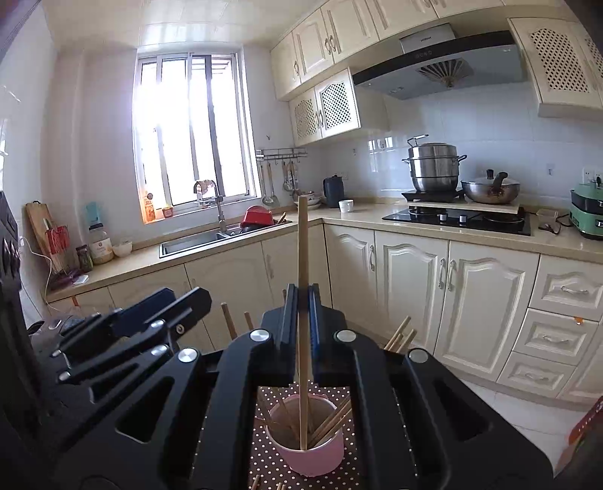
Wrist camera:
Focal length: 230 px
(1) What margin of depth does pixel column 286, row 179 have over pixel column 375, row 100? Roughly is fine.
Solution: 2 feet
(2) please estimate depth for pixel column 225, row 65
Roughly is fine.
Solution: 5 feet
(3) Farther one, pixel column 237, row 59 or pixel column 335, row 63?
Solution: pixel column 237, row 59
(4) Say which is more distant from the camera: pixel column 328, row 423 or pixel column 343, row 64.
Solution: pixel column 343, row 64
